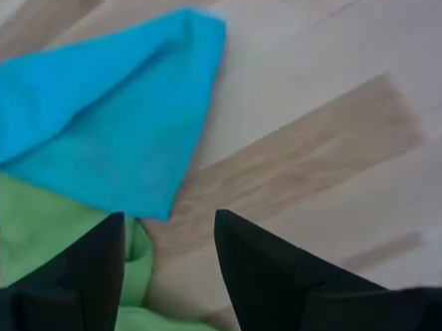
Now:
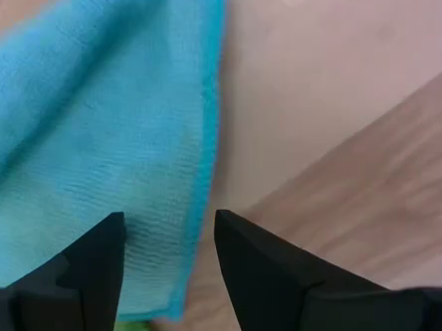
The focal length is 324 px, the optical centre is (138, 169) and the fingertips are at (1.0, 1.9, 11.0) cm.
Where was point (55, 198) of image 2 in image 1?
[105, 140]
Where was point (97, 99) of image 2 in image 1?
[142, 85]
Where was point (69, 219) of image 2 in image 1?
[111, 154]
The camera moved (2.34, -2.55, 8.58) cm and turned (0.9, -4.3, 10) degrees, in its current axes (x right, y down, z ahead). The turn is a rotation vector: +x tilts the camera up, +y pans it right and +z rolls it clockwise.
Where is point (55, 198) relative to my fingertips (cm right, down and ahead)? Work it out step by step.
Same point in image 1: (105, 140)
Lens distortion: small
Corrected for the turn = (105, 140) rotated by (-0.9, 4.3, -10) degrees = (125, 149)
Parallax in x = 125 - 55 = 70 px
Pixels from centre = 125 - 138 = -13 px
Depth = (focal length · move right - pixels from centre · move ahead) / parallax = (324 · 2.34 - (-13) · 8.58) / 70 = (758.16 - (-111.54)) / 70 = 869.7 / 70 = 12.4 cm
Right of the camera = (x - centre x) · depth / focal length = (55 - 138) · 12.4 / 324 = -3.2 cm
Down from the camera = (y - centre y) · depth / focal length = (198 - 169) · 12.4 / 324 = 1.1 cm
From the fingertips = (right, down, depth) - fingertips = (-3.2, 1.1, 12.4) - (1.0, 1.9, 11.0) = (-4.2, -0.8, 1.4) cm
Would the fingertips close on that exact spot? no
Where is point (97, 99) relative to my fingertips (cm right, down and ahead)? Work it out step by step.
Same point in image 1: (142, 85)
Lens distortion: small
Corrected for the turn = (142, 85) rotated by (-0.9, 4.3, -10) degrees = (152, 89)
Parallax in x = 152 - 97 = 55 px
Pixels from centre = 152 - 138 = 14 px
Depth = (focal length · move right - pixels from centre · move ahead) / parallax = (324 · 2.34 - 14 · 8.58) / 55 = (758.16 - 120.12) / 55 = 638.04 / 55 = 11.6 cm
Right of the camera = (x - centre x) · depth / focal length = (97 - 138) · 11.6 / 324 = -1.5 cm
Down from the camera = (y - centre y) · depth / focal length = (99 - 169) · 11.6 / 324 = -2.5 cm
From the fingertips = (right, down, depth) - fingertips = (-1.5, -2.5, 11.6) - (1.0, 1.9, 11.0) = (-2.5, -4.4, 0.6) cm
Would the fingertips close on that exact spot? no
